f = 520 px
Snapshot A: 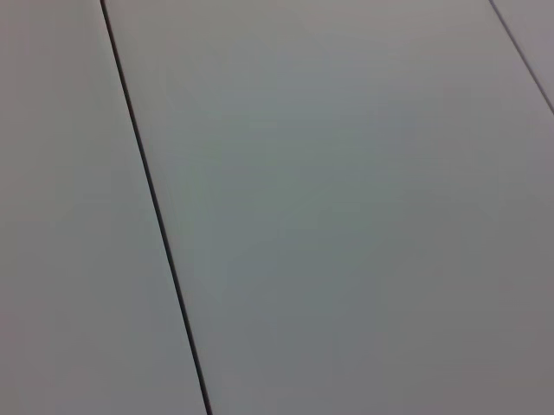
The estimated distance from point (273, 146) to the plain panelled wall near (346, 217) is 86 millimeters.
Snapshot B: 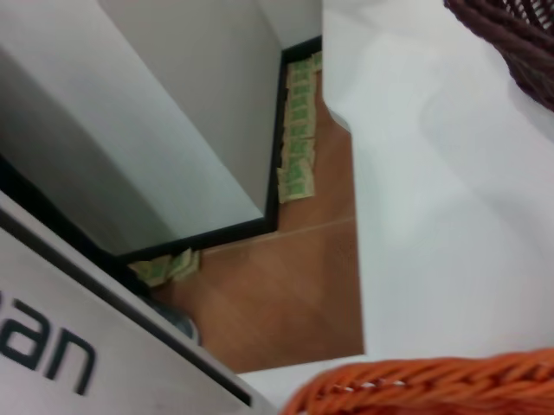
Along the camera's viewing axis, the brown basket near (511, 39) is 261 millimeters out.
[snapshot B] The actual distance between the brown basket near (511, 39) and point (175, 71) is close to 826 millimeters.
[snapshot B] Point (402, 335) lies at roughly 292 millimeters from the camera.
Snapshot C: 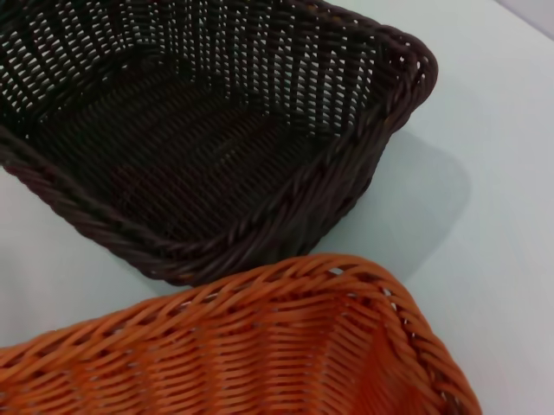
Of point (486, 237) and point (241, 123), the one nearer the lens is point (486, 237).
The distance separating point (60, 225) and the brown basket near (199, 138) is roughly 113 millimeters.
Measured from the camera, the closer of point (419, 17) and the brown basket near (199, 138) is the brown basket near (199, 138).
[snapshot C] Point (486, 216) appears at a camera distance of 336 millimeters.
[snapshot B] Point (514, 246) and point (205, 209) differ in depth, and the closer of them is point (514, 246).
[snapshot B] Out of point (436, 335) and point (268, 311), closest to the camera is point (436, 335).
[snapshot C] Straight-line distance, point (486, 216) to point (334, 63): 139 millimeters.
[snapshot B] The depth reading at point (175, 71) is 1003 millimeters.
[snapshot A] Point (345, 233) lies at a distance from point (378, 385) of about 117 millimeters.
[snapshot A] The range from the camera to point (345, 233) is 425 millimeters.
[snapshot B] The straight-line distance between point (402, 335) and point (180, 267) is 1145 millimeters.
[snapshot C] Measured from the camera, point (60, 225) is 347 millimeters away.
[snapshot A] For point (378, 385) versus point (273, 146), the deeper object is point (273, 146).
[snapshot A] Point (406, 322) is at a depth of 405 millimeters.
